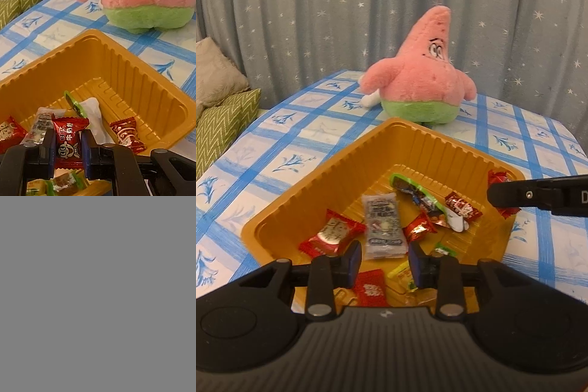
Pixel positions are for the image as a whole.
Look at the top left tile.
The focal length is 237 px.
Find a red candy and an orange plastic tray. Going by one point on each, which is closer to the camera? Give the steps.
Red candy: at (68, 138), depth ≈ 14.1 cm
Orange plastic tray: at (160, 78), depth ≈ 23.8 cm
Comparison: 14.1 < 23.8
Closer to the camera: red candy
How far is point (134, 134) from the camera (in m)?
0.258
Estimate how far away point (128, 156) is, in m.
0.087
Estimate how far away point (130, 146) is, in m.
0.244
